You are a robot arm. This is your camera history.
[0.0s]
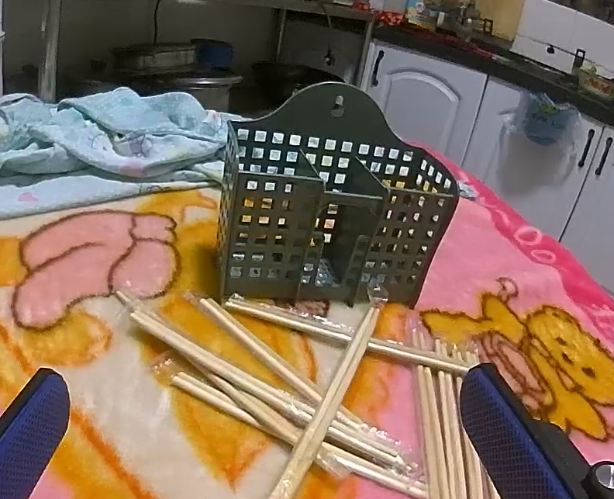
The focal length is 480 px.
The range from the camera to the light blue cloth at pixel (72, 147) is 18.2 inches.
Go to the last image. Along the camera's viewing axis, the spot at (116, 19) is 42.7 inches out.
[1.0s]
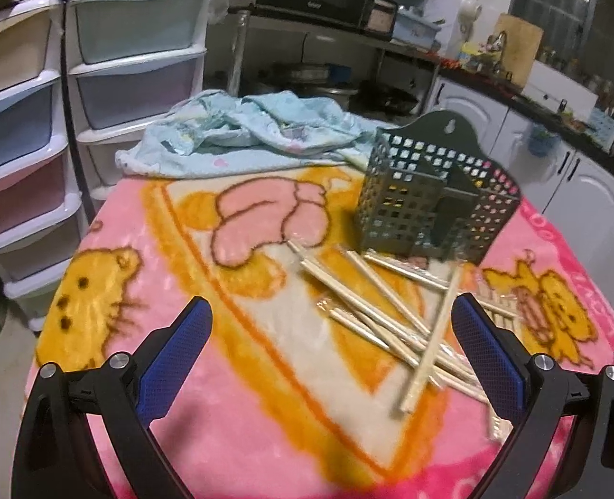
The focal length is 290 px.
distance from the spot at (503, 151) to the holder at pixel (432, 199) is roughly 51.6 inches
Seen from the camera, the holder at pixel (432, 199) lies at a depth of 10.6 inches.
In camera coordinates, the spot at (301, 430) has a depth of 7.0 inches.
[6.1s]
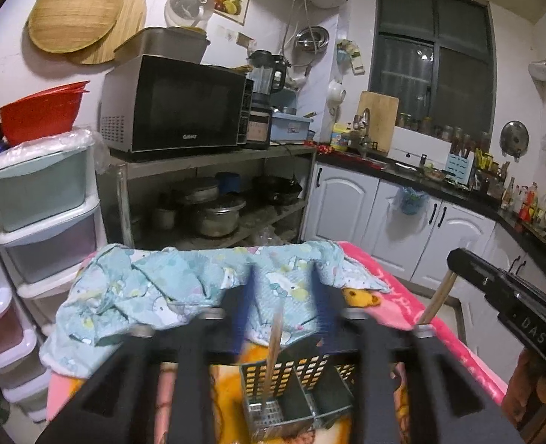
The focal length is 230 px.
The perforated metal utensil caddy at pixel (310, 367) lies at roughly 9.4 inches from the camera.
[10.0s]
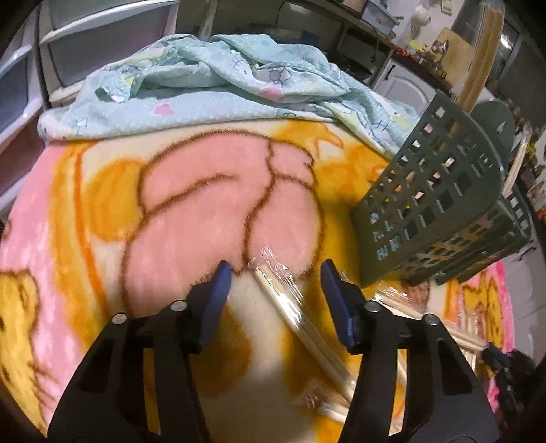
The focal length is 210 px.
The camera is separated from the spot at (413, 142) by 4.2 inches.
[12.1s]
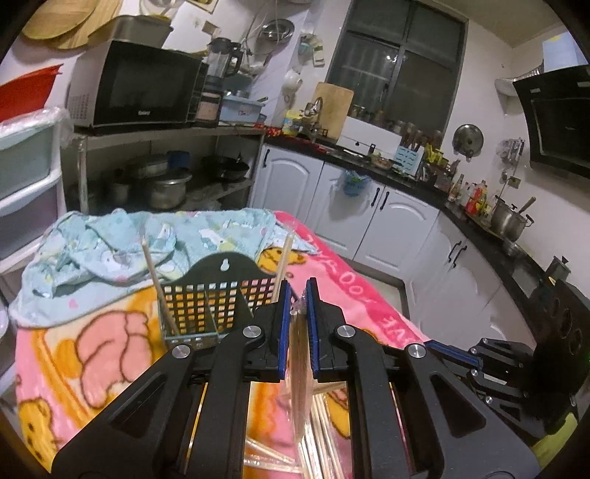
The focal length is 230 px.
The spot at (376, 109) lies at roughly 66.5 inches from the camera.
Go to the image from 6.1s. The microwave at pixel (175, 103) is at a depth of 20.7 inches.
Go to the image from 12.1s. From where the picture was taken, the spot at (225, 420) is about 1.6 inches away.
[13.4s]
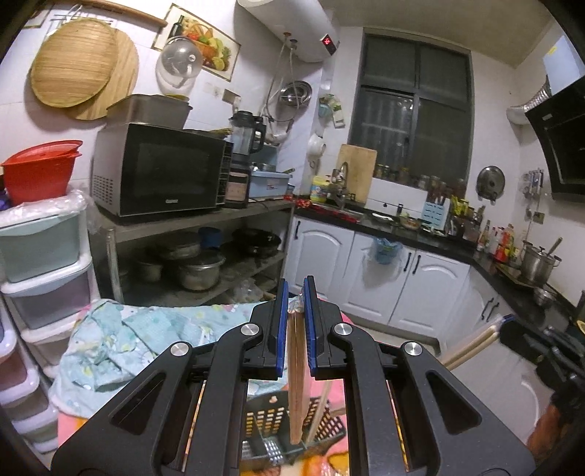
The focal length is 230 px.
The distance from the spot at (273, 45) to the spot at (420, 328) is 90.5 inches.
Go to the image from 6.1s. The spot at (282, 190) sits 52.8 inches from the camera.
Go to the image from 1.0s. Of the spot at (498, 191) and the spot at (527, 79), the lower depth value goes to the spot at (498, 191).
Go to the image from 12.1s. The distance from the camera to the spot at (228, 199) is 60.9 inches.
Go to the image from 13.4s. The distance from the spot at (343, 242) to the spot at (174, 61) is 54.5 inches.
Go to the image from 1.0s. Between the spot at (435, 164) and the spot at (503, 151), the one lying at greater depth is the spot at (503, 151).
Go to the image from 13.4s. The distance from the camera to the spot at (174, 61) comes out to 26.7 inches.
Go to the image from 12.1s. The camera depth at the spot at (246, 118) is 47.3 inches.
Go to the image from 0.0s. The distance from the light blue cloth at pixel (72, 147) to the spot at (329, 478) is 16.4 inches.
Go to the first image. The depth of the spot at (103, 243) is 15.3 inches.
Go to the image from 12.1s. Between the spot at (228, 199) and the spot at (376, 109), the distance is 57.4 inches.
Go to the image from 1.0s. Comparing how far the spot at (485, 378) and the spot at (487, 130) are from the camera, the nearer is the spot at (485, 378).
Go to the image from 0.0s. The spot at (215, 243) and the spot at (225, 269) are 3.3 inches apart.
